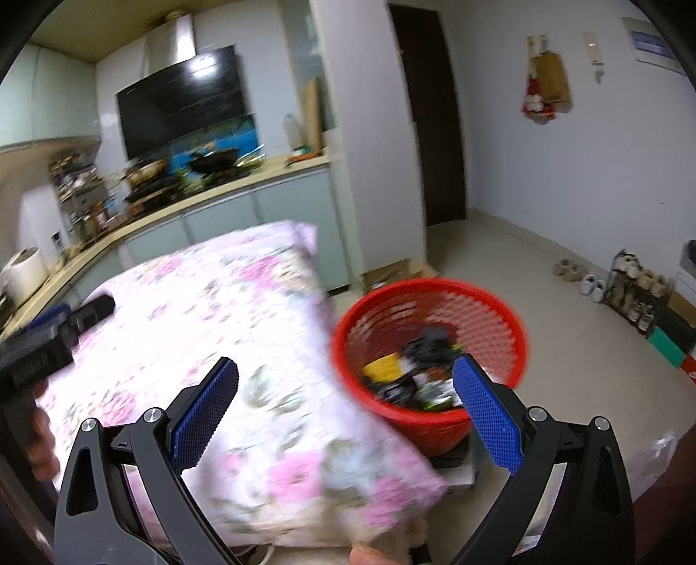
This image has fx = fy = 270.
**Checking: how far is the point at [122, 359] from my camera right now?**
It's roughly 10.5 inches from the lens.

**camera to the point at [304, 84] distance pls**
Depth: 45.9 inches.

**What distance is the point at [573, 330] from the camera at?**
It's 36.0 inches away.

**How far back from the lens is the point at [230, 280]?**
That's 15.2 inches.

